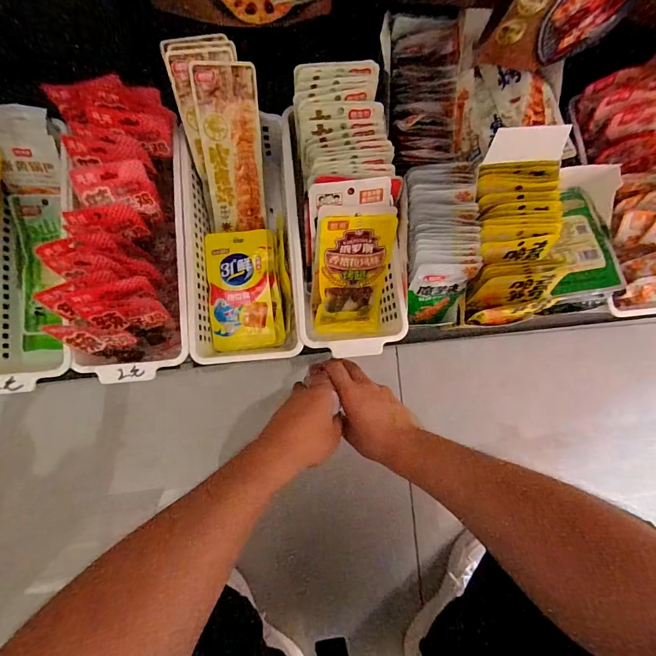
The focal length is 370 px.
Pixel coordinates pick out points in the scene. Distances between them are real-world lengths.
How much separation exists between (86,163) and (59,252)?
0.341 ft

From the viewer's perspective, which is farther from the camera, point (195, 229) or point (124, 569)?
point (195, 229)

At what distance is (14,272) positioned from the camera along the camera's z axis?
47.5 centimetres

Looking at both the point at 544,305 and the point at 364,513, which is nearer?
the point at 544,305

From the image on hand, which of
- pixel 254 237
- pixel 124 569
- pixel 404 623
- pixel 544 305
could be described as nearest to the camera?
pixel 124 569

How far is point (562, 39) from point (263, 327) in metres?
0.425

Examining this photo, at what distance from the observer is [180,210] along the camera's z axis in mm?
428

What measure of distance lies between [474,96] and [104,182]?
431mm

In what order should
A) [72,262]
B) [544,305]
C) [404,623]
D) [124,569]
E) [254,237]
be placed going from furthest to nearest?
[404,623] > [254,237] > [544,305] > [72,262] > [124,569]

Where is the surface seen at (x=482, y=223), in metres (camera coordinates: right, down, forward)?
(0.162, -0.110, 0.391)

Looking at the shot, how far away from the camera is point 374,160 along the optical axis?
15.59 inches

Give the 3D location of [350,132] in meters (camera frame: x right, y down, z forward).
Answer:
(0.023, -0.207, 0.396)

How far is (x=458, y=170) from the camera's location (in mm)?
396

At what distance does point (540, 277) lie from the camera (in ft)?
1.308

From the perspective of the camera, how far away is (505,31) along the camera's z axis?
342 millimetres

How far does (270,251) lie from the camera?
1.546ft

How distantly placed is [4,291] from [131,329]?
20.1cm

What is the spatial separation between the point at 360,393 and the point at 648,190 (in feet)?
1.387

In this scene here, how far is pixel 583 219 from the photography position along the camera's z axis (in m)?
0.458

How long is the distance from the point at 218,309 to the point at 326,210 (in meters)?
0.182

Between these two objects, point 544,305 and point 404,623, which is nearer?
point 544,305

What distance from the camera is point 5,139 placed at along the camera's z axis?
41.4 centimetres

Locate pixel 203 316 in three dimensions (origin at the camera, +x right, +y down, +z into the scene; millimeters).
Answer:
(-151, -14, 452)
